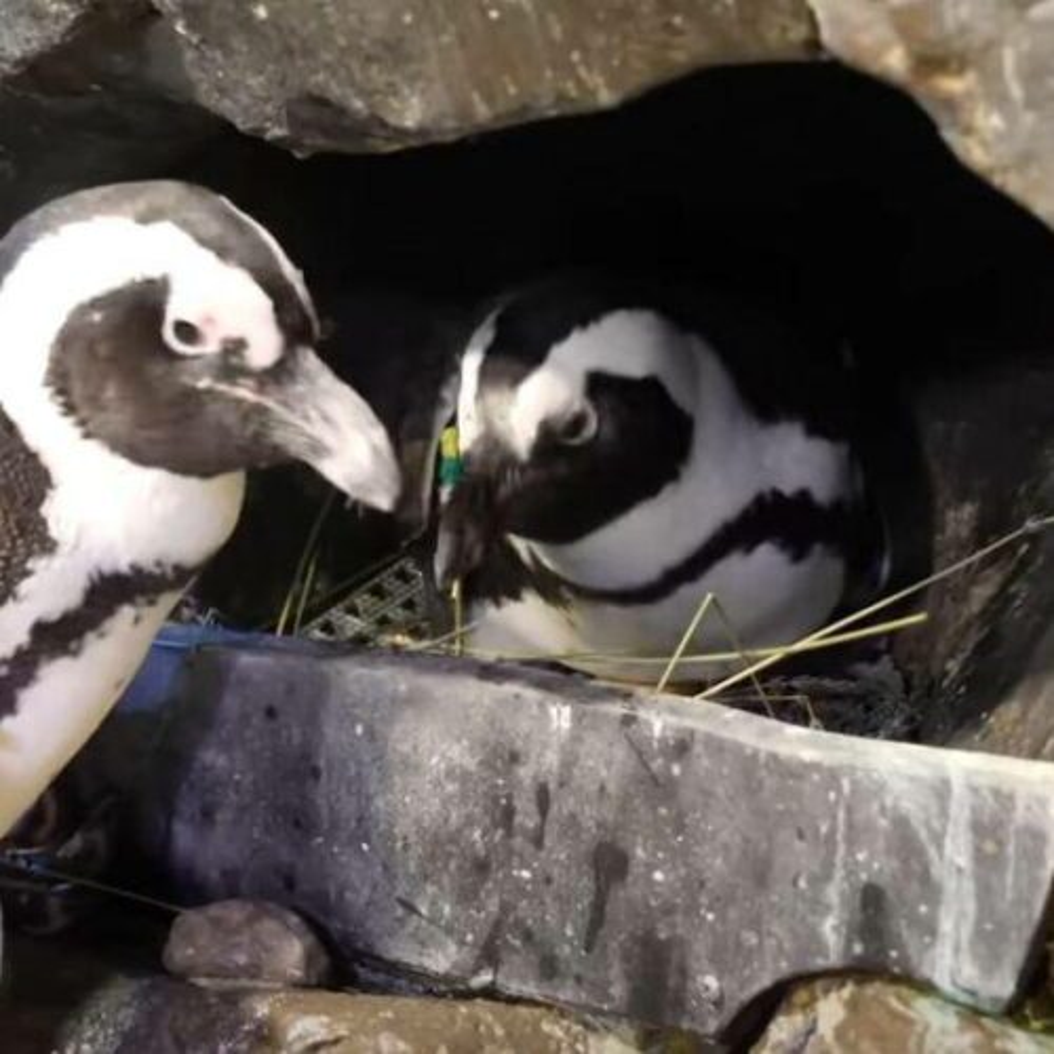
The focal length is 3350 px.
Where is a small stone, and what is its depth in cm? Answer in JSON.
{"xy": [245, 945], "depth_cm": 144.5}
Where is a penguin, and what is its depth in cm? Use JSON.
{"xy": [652, 477], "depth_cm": 167.4}
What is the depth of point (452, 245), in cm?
187.8
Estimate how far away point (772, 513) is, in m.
1.725
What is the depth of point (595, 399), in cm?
161.8
